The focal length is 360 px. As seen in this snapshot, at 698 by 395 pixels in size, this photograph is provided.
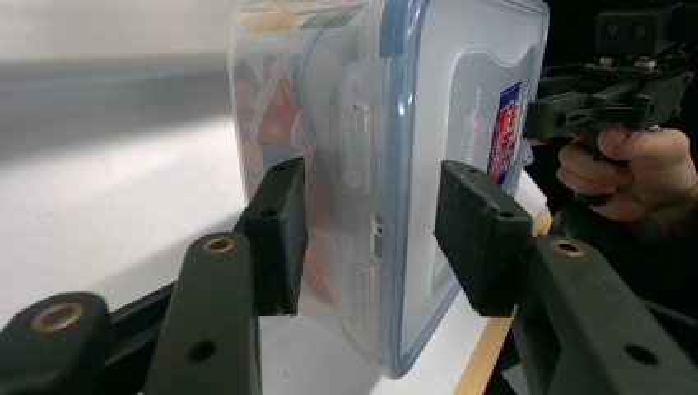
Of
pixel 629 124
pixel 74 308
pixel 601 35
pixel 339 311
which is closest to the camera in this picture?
pixel 74 308

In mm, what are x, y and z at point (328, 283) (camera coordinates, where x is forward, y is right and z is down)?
(146, -8, 35)

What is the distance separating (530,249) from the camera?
0.079 m

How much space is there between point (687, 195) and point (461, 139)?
20.7 cm

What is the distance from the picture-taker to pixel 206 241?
7.8cm

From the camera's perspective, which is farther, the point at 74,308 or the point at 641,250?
the point at 641,250

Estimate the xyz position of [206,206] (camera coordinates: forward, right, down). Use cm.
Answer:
(19.2, -7.7, 0.5)

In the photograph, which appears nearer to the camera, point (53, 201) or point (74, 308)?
point (74, 308)

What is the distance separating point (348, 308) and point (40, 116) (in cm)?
16.8

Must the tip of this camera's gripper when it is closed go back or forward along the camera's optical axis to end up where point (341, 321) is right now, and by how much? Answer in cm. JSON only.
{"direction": "forward", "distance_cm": 3.7}

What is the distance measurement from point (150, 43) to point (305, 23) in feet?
0.472

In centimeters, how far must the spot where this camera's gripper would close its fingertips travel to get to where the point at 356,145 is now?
2.0

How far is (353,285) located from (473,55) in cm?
10.7

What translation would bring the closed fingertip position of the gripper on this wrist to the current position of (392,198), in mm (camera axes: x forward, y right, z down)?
(-10, 2, -2)

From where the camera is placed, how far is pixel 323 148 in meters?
0.120

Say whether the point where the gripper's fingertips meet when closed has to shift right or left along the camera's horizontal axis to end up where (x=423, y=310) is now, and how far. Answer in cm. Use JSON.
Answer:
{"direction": "right", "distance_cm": 2.3}

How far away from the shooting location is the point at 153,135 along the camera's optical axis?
0.643 feet

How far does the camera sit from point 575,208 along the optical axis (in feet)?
1.346

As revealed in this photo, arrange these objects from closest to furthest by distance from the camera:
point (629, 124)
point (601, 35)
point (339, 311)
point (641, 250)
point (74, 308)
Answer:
point (74, 308) → point (339, 311) → point (629, 124) → point (601, 35) → point (641, 250)

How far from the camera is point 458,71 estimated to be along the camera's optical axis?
0.452 ft

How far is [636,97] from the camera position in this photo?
20.4 centimetres

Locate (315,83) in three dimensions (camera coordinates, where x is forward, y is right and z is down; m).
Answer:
(0.114, -0.011, -0.037)

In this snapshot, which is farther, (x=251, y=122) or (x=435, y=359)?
(x=435, y=359)

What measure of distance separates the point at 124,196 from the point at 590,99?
0.261m

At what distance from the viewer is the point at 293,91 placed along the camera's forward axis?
0.124 meters

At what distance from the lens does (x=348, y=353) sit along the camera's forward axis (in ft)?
0.637

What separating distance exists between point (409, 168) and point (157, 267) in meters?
0.127
